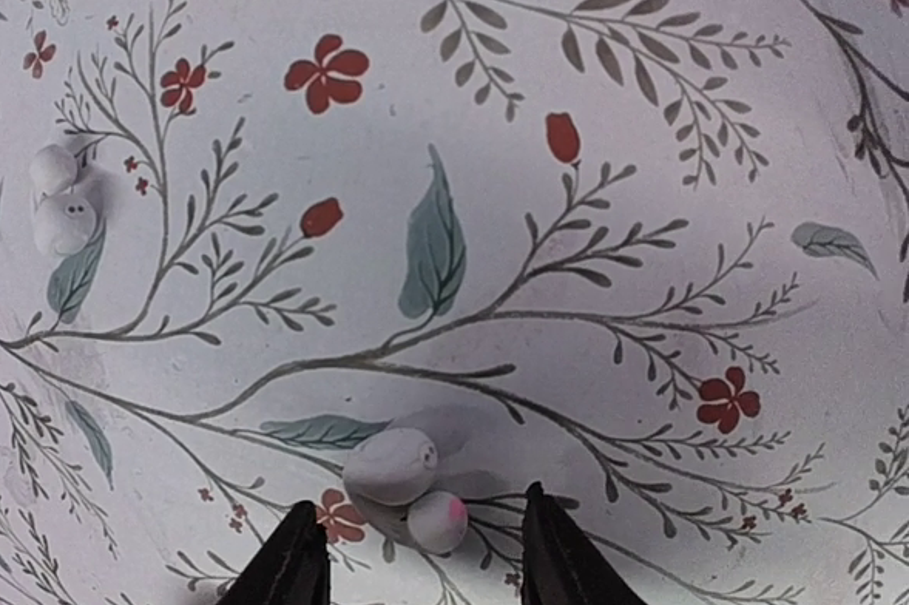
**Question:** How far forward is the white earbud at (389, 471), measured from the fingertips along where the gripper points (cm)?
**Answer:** About 0.6 centimetres

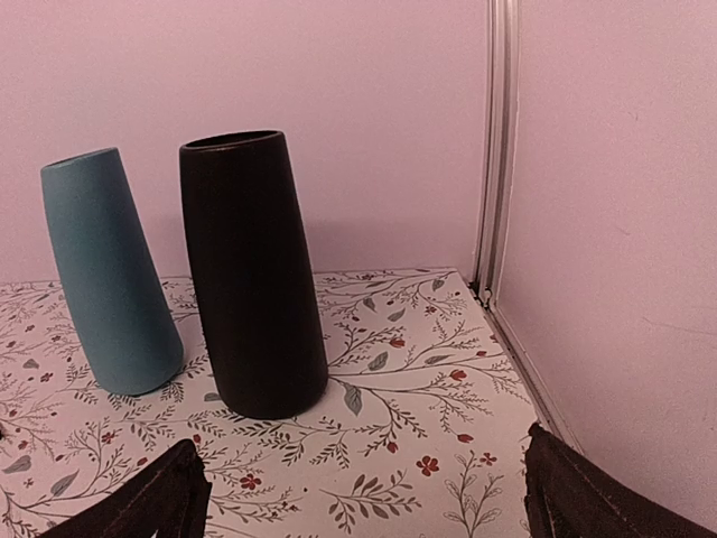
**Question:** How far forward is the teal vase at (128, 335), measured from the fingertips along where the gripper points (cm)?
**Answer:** About 16.3 centimetres

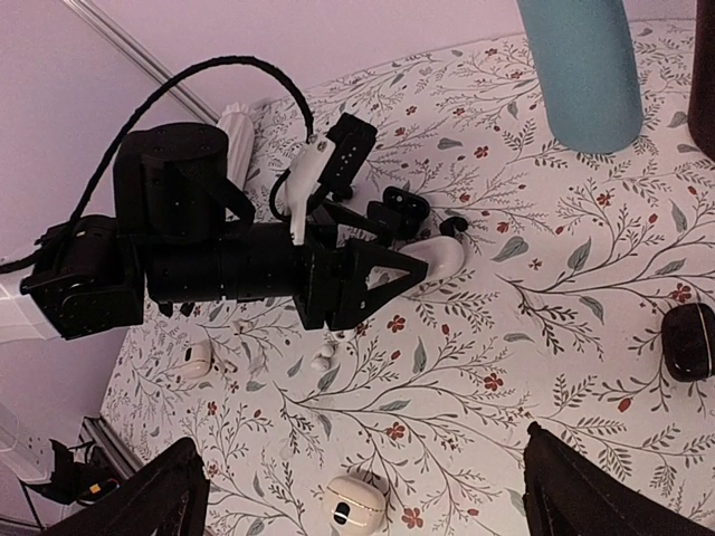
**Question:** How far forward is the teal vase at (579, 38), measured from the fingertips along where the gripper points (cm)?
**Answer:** About 19.3 centimetres

